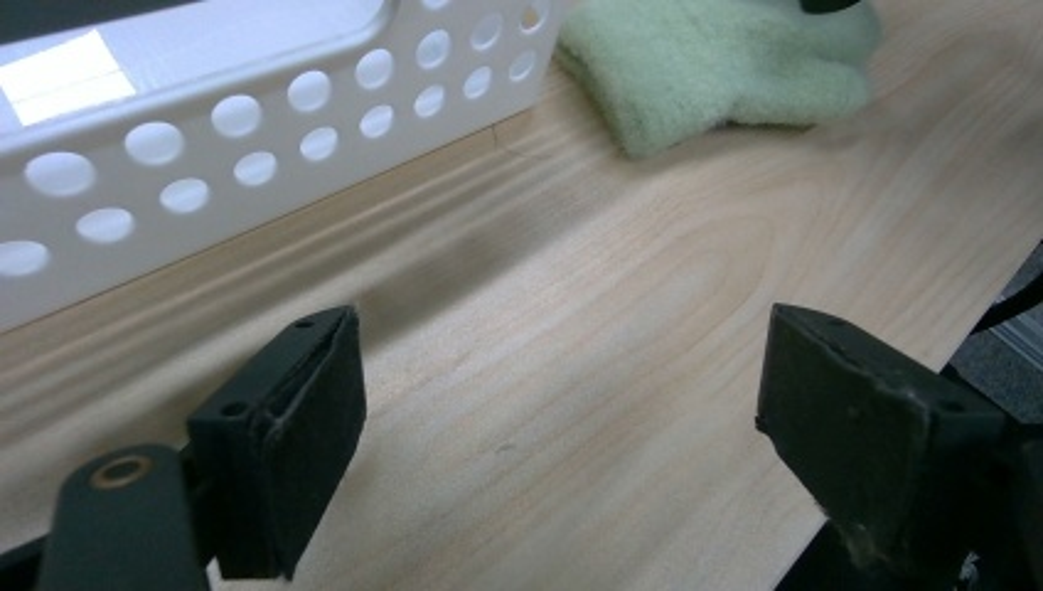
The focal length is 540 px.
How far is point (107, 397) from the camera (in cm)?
10.8
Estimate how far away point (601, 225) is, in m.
0.153
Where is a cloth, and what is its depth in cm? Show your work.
Location: (714, 62)
Edge pixels: (576, 78), (867, 78)
Span in pixels = 867 − 576 = 291 px
Physical span ≈ 10.3 cm
Distance = focal length × physical span / span in pixels = 540 × 10.3 / 291 = 19.1 cm
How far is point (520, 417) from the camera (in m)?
0.122
